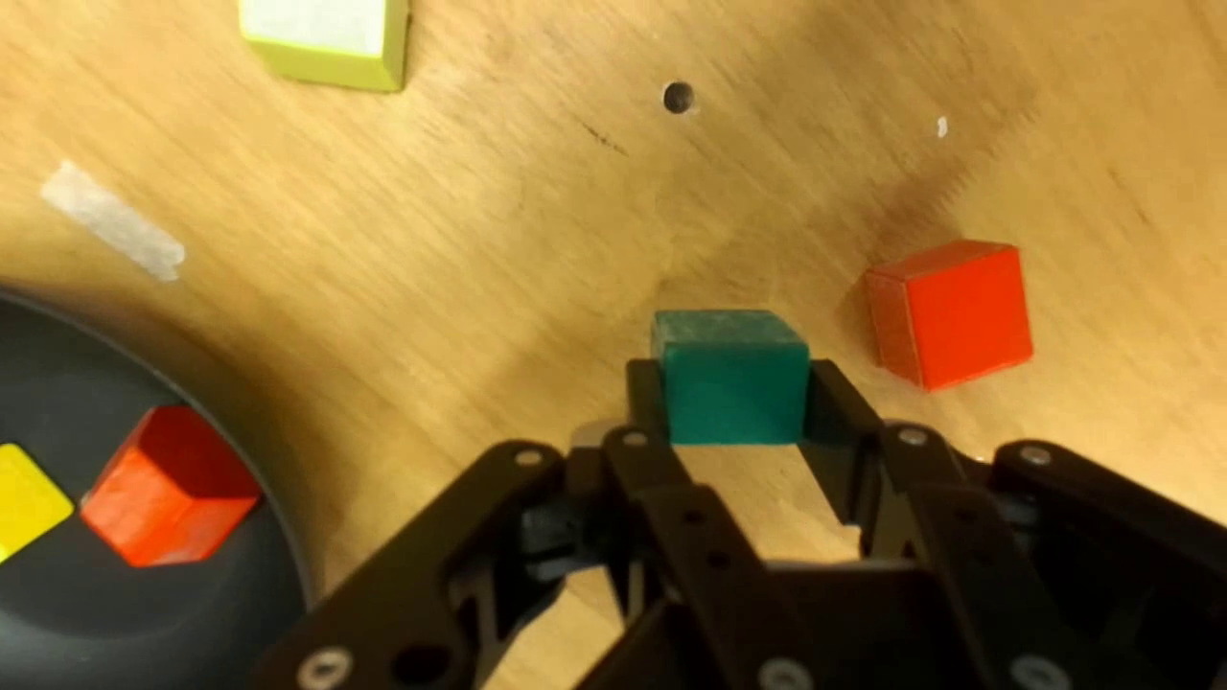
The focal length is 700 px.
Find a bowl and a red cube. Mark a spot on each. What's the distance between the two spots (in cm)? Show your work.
Bowl: at (145, 623), depth: about 22.8 cm
Red cube: at (174, 489), depth: about 18.1 cm
Offset across the image: about 6.6 cm
Depth offset = 22.8 - 18.1 = 4.7 cm
Total distance = sqrt(offset across the image^2 + depth offset^2) = sqrt(6.6^2 + 4.7^2) = 8.1 cm
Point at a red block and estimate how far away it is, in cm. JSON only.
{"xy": [963, 319], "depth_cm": 20.5}
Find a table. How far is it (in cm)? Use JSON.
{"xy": [460, 241], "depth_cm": 21.7}
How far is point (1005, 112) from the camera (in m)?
0.228
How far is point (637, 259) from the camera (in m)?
0.226
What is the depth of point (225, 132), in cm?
20.2
